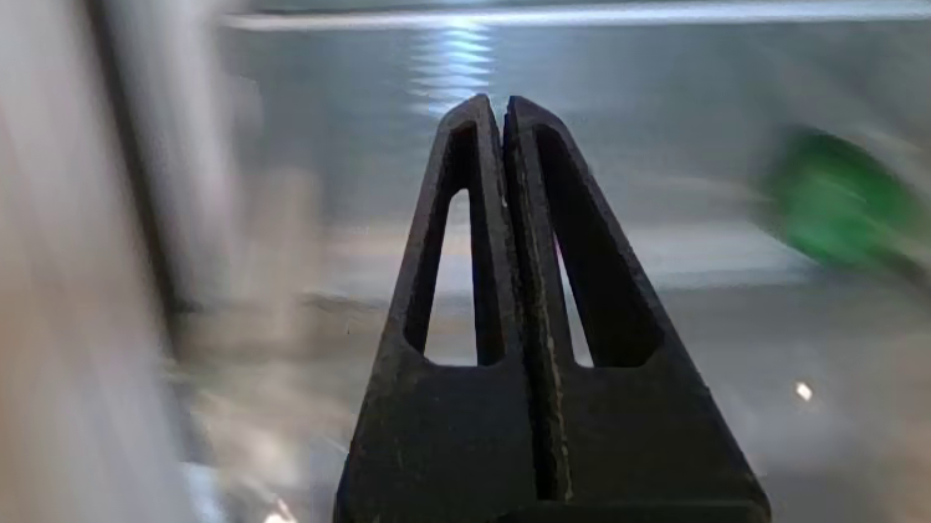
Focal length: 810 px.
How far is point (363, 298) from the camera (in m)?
0.558
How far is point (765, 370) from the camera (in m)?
0.510
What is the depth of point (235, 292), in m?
0.559
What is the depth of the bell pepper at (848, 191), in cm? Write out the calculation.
True size ≈ 8.0 cm
Opposite edges: (810, 259), (870, 154)
Size in pixels = √((870 − 810)² + (259 − 154)²) = 121 px
Depth = focal length × true size ÷ size in pixels = 810 × 8.0 ÷ 121 = 53.6 cm
